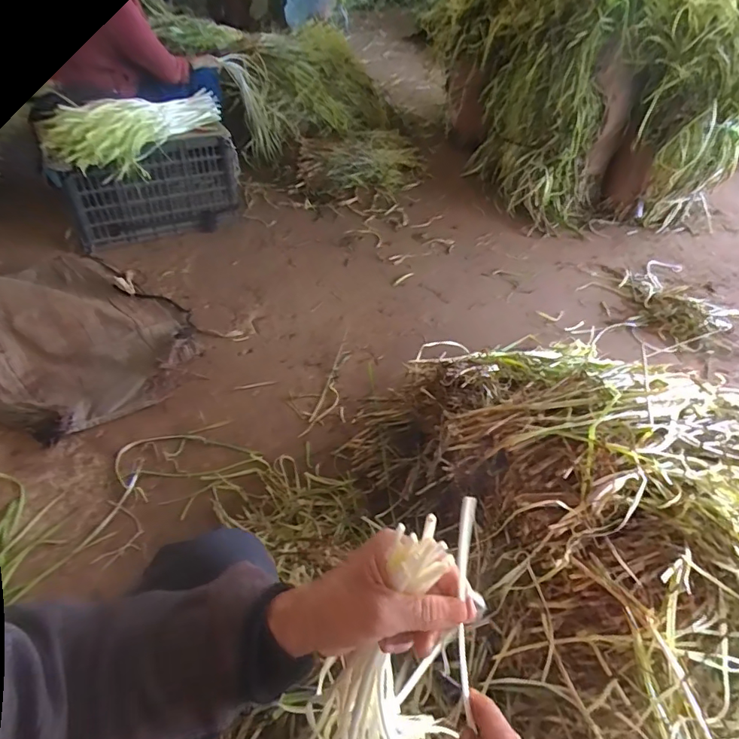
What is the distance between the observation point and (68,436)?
3.375 feet

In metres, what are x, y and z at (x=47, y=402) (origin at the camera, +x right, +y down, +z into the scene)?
(-0.731, 0.074, 1.106)

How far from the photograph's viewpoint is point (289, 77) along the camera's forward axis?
177.9 cm

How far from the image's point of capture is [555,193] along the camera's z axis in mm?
1836

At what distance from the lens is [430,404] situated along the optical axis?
3.002 feet

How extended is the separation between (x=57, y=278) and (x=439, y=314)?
42.59 inches

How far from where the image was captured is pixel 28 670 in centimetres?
31.1

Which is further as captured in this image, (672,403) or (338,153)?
(338,153)

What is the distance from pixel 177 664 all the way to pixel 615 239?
194.2cm

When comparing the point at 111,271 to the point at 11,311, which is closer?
the point at 11,311

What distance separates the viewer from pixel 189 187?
150.0cm

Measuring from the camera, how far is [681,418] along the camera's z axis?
2.392 feet

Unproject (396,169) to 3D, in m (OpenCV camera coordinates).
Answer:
(0.115, -0.839, 2.046)

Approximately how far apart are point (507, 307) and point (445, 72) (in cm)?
135.1

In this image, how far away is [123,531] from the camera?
88.9 centimetres

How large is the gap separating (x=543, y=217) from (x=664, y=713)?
5.322 feet

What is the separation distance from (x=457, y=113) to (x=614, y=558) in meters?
2.041

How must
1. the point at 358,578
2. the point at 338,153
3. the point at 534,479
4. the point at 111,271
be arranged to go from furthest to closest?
1. the point at 338,153
2. the point at 111,271
3. the point at 534,479
4. the point at 358,578

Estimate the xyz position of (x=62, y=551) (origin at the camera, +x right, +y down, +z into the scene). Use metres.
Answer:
(-0.540, 0.320, 0.858)

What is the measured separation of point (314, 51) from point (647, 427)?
1692mm

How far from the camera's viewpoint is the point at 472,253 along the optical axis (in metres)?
1.663

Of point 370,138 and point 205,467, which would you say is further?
point 370,138

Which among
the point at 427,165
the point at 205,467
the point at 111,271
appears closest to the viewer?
the point at 205,467
